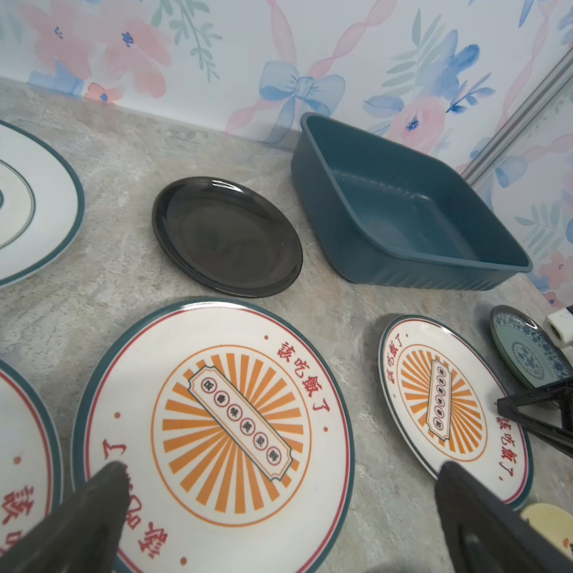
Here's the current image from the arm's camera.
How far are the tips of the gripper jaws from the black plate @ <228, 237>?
25.9 cm.
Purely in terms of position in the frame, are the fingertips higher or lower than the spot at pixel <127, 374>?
Lower.
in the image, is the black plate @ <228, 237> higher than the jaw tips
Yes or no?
Yes.
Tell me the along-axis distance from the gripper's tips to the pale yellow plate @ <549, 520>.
10.9 cm.
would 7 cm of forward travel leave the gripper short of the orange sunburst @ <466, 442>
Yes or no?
Yes.
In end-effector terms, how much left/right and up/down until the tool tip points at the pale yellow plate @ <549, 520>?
Right: 23.9 cm / down: 21.6 cm.
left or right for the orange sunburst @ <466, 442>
Right.
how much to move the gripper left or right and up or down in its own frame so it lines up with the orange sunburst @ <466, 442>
Right: 17.3 cm / down: 17.2 cm.
